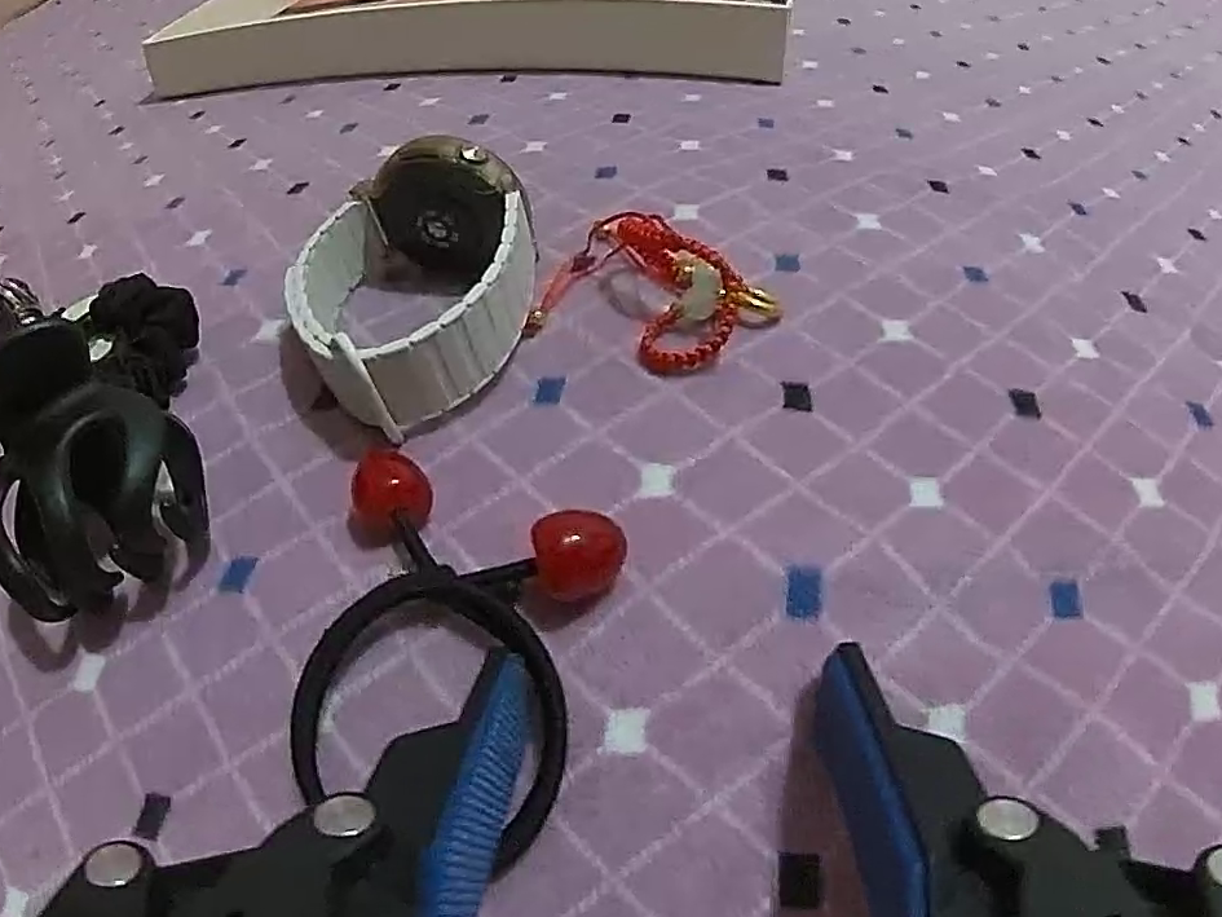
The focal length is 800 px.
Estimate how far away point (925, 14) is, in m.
0.397
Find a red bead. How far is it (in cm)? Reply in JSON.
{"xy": [583, 549], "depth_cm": 13.1}
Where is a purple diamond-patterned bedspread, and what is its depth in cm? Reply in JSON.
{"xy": [1216, 449], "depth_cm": 16.3}
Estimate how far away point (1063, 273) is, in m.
0.211
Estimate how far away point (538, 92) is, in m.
0.297
